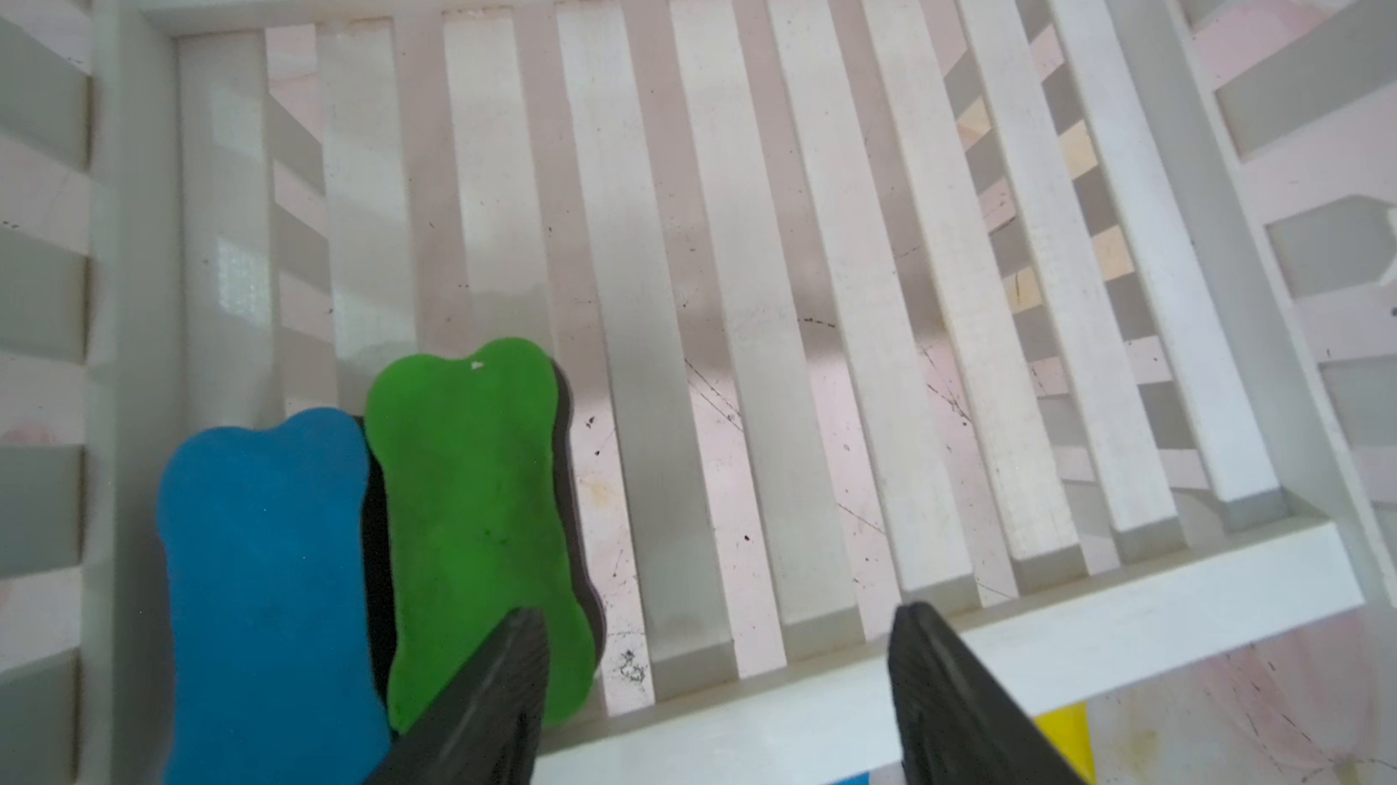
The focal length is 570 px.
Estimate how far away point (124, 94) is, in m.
0.13
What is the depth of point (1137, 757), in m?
0.27
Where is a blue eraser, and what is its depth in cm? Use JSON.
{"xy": [279, 712], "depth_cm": 10.3}
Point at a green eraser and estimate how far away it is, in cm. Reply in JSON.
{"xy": [466, 421], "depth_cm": 11.7}
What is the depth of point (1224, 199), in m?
0.16
